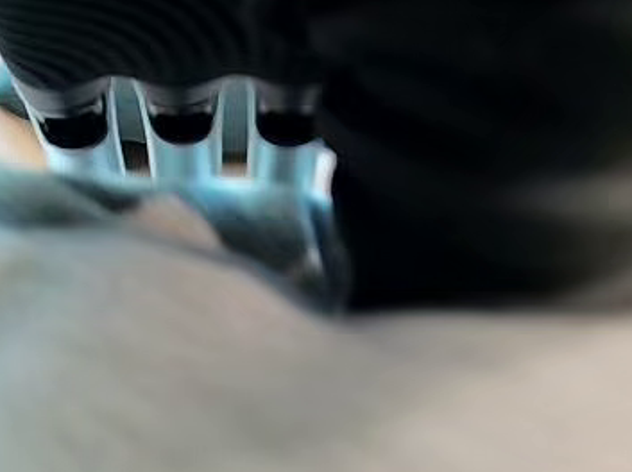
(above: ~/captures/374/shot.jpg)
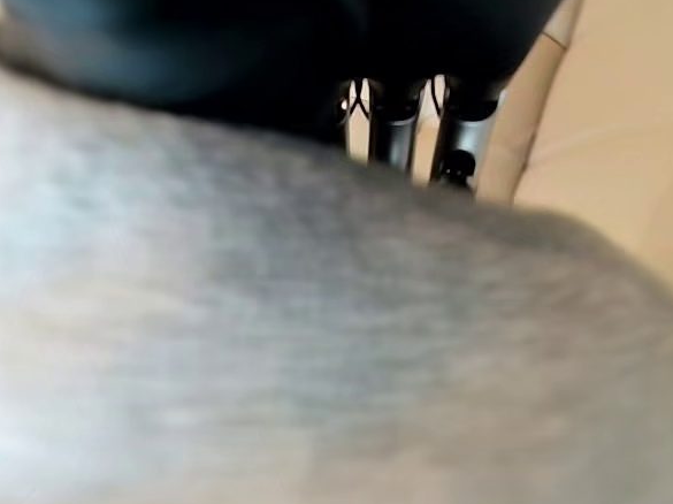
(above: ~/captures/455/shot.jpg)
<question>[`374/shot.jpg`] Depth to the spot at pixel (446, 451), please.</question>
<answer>6.6 centimetres</answer>
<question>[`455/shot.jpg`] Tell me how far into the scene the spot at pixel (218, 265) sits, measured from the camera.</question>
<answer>6.6 centimetres</answer>
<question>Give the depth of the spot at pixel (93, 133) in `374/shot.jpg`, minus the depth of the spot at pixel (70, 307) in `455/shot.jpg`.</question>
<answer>7.3 centimetres</answer>
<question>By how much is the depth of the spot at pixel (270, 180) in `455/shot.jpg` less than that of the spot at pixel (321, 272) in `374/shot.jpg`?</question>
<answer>2.1 centimetres</answer>
